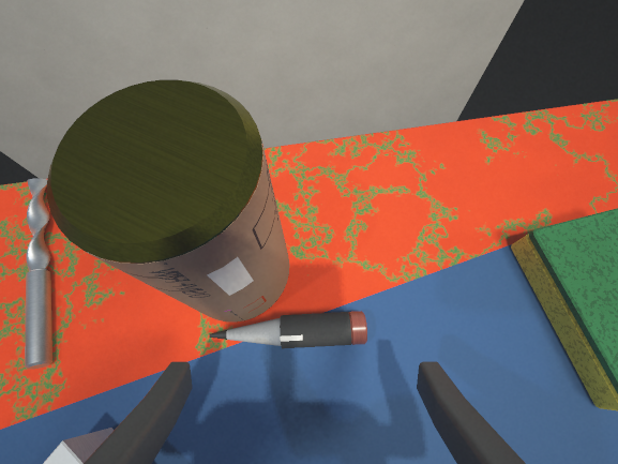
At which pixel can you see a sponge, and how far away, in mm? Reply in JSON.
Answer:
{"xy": [596, 299], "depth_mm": 173}

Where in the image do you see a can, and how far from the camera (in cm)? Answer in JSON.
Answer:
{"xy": [175, 196], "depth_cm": 9.2}

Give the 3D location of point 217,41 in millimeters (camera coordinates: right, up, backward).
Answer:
(-123, 259, -449)

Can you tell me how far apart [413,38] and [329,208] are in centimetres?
40.5

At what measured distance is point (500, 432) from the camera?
0.17 meters

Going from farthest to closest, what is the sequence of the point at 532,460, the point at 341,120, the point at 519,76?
the point at 519,76 → the point at 341,120 → the point at 532,460

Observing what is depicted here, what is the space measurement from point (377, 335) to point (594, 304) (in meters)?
0.11

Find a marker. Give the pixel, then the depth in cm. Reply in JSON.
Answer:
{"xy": [303, 330], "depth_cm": 17.7}

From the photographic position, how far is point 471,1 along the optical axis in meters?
0.46

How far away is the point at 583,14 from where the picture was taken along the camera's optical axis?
1461 mm

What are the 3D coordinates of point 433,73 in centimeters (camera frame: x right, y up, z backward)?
(20.8, 26.6, -56.1)

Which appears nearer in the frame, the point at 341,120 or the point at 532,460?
the point at 532,460

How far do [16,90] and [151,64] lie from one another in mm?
199

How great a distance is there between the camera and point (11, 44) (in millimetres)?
410

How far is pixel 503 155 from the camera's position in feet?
0.79

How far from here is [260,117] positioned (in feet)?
1.94

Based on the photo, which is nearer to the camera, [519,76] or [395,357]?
[395,357]

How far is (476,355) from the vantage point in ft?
0.62

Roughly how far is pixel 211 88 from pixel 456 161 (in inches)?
7.45

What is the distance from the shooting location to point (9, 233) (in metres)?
0.22
